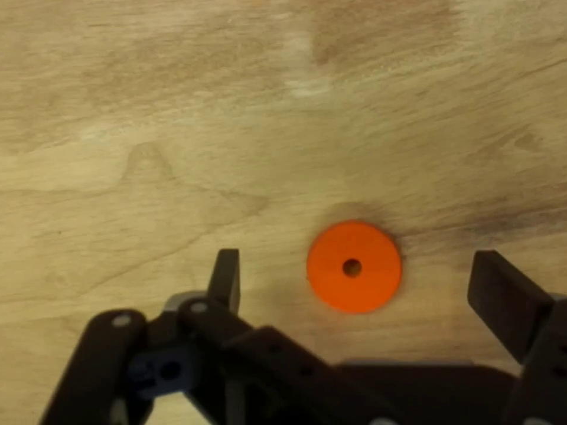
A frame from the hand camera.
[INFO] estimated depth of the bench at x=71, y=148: 0.191m
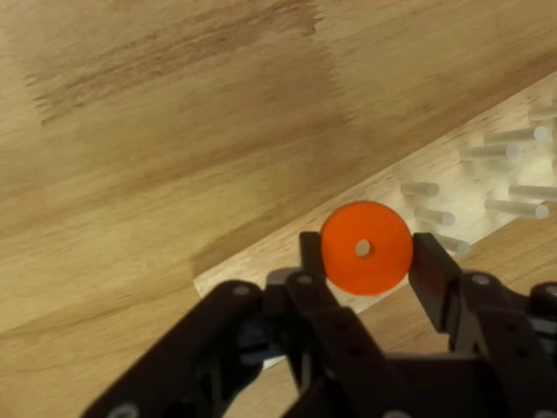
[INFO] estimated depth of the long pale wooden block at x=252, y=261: 0.193m
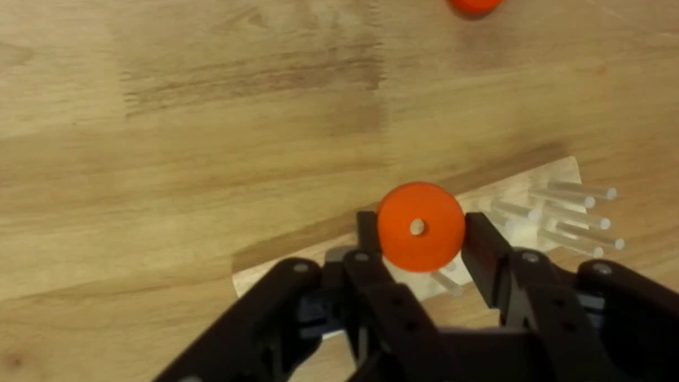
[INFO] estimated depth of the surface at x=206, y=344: 0.089m
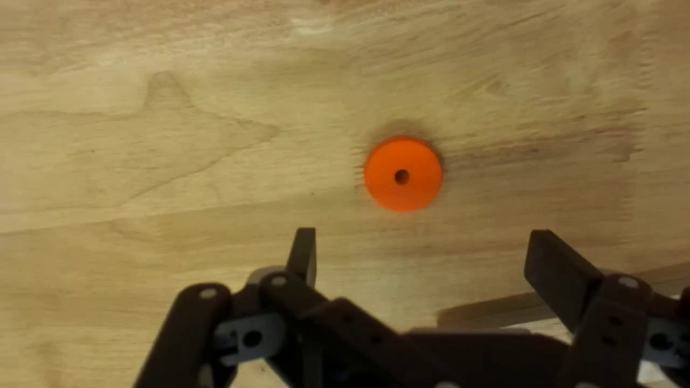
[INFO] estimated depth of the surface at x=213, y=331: 0.094m
